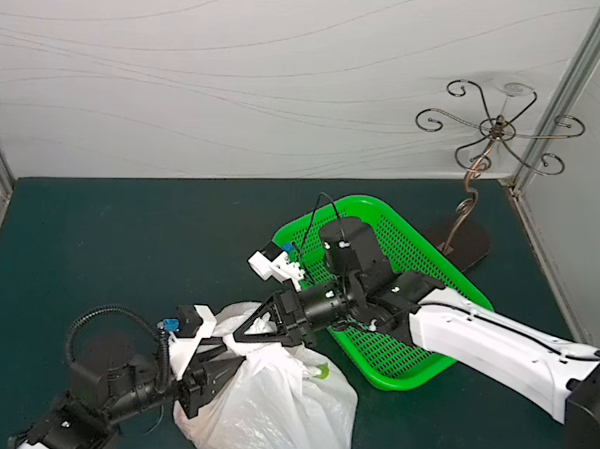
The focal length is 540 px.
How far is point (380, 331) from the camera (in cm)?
62.6
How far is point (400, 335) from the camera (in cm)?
62.1
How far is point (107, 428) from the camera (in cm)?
61.3
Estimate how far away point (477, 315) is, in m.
0.56
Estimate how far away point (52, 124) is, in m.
1.14
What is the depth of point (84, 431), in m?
0.60
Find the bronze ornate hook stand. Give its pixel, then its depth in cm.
(460, 239), 107.2 cm
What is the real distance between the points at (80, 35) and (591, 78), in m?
0.97
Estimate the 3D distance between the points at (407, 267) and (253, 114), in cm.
44.6
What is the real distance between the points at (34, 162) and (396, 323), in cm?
92.2
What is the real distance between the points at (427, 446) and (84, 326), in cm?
60.1
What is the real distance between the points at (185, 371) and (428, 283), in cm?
31.0
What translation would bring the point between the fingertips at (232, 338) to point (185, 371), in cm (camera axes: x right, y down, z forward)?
-5.6, 2.8, -6.5
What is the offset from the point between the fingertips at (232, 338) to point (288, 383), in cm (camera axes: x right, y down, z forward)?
7.4, 5.1, -3.3
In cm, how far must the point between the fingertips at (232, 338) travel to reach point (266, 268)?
10.7
